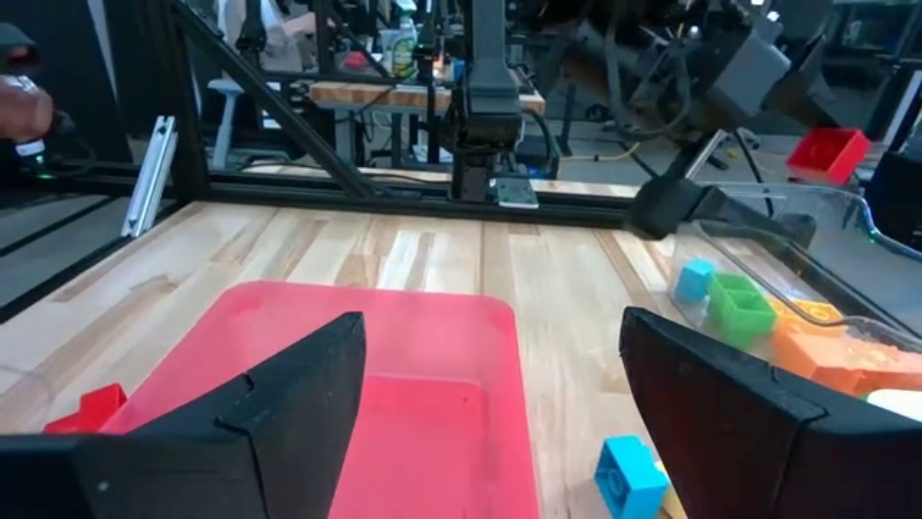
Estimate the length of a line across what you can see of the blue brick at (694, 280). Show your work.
Actual size ~ 4.2 cm
Edge pixels: (686, 304), (701, 260)
Apparent size = sqrt((701 - 686)**2 + (304 - 260)**2) = 46 px
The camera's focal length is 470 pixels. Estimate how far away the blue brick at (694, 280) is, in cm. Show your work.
Distance from the camera = focal length * actual size / apparent size = 470 * 4.2 / 46 = 42.9 cm
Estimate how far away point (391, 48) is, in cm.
178.3
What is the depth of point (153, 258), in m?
0.467
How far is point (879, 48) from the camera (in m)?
4.161
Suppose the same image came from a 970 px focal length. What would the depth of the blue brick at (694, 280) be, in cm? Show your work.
Distance from the camera = focal length * actual size / apparent size = 970 * 4.2 / 46 = 88.6 cm
